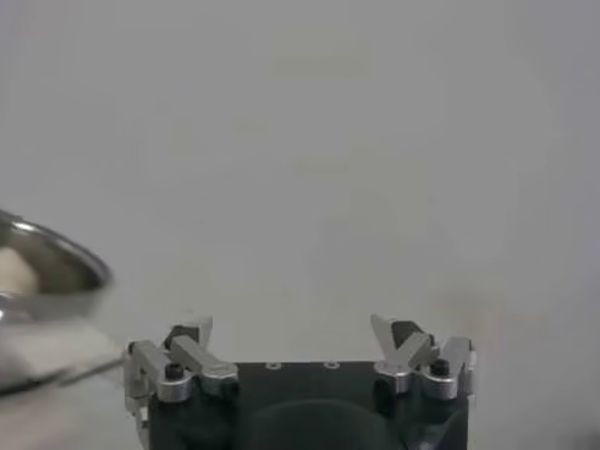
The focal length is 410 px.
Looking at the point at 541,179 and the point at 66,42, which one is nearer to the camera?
the point at 541,179

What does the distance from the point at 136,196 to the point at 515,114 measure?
0.562 meters

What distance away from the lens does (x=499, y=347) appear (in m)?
0.555

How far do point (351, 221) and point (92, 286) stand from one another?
1.142 feet

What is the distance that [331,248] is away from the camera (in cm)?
58.6

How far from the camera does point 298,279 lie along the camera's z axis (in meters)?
0.588

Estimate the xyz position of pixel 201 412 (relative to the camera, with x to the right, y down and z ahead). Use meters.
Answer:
(-0.034, 0.065, 0.137)

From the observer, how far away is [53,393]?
30.3 centimetres

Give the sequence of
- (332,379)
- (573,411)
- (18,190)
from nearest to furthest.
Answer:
1. (332,379)
2. (573,411)
3. (18,190)

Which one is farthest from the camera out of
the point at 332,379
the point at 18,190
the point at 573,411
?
the point at 18,190

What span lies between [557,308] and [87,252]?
0.589m

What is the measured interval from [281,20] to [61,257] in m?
0.455

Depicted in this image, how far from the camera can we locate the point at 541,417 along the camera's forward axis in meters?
0.543

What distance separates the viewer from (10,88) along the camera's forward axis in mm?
652

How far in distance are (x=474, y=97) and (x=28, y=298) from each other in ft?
1.912

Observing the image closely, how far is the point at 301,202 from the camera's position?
0.594m

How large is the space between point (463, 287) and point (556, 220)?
0.151 m

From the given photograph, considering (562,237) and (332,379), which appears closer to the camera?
(332,379)

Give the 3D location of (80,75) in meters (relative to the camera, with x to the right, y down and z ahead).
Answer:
(-0.359, -0.244, 0.639)

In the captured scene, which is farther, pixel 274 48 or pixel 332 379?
pixel 274 48

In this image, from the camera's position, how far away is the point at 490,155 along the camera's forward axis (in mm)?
575

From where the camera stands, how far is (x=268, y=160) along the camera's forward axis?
0.603m

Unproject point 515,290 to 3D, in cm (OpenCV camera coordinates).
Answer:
(28.7, 8.8, 55.8)
